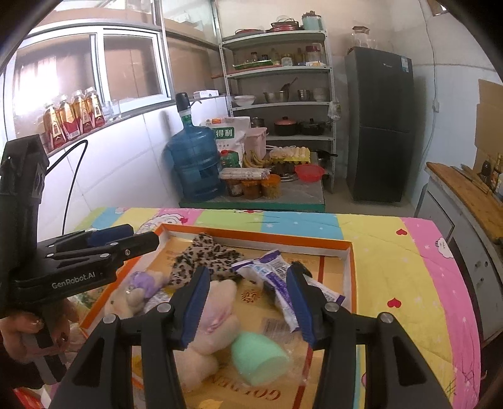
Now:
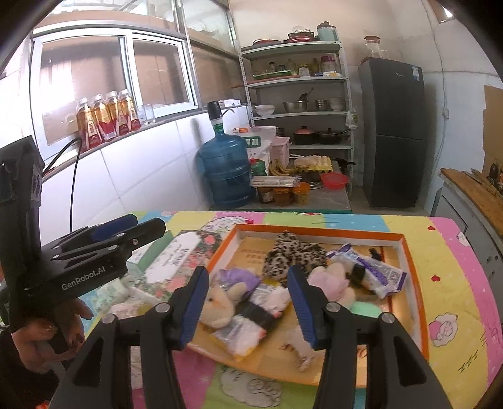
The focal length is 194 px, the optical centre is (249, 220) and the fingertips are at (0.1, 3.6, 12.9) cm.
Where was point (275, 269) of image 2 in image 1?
[174, 278]
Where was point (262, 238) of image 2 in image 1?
[186, 239]
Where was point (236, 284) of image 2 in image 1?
[134, 289]
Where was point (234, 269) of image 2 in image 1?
[142, 273]
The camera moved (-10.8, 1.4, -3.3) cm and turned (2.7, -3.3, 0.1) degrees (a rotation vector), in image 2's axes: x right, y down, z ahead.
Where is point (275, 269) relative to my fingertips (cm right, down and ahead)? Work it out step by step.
In image 1: (174, 278)
Lens distortion: too large to triangulate
Depth by eye ≈ 23.9 cm
Right of the camera ≈ 3.4 cm
Down from the camera ≈ 6.3 cm
From the fingertips = (right, down, depth) - fingertips = (3.4, 6.3, 23.9) - (0.1, 3.6, 12.9) = (3.3, 2.7, 11.0) cm
Is that point where the fingertips would close? no
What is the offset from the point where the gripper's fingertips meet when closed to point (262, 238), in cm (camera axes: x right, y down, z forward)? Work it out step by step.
In image 1: (186, 239)
Lens distortion: small
With the camera's turn undone = (186, 239) rotated by (-2.7, 3.3, -0.1) degrees = (198, 248)
Parallax in x = 198 - 262 = -64 px
Pixels from centre = 198 - 249 = -51 px
Depth = (focal length × move right - pixels from centre × move ahead) / parallax = (194 × (-10.8) - (-51) × (-3.3)) / (-64) = (-2095.2 - 168.3) / (-64) = -2263.5 / (-64) = 35.4 cm
Right of the camera = (x - centre x) × depth / focal length = (262 - 249) × 35.4 / 194 = 2.4 cm
Down from the camera = (y - centre y) × depth / focal length = (238 - 220) × 35.4 / 194 = 3.3 cm
From the fingertips = (right, down, depth) - fingertips = (2.4, 3.3, 35.4) - (0.1, 3.6, 12.9) = (2.3, -0.3, 22.5) cm
Is that point where the fingertips would close? no
